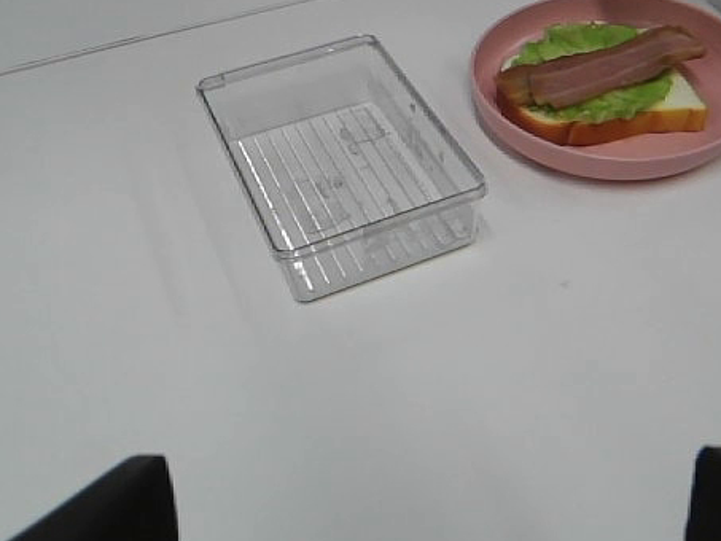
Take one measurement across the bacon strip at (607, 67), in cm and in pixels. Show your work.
Actual size ≈ 14.9 cm
Opposite edges: (505, 96), (700, 42)
Size in pixels = √((700 - 505)² + (96 - 42)²) = 202 px
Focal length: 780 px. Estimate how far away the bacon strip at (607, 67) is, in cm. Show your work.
Distance = focal length · actual size / size in pixels = 780 · 14.9 / 202 = 57.5 cm
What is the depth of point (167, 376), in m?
0.441
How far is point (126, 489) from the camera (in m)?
0.103
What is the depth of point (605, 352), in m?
0.443
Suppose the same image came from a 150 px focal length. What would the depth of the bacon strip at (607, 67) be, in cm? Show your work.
Distance = focal length · actual size / size in pixels = 150 · 14.9 / 202 = 11.1 cm
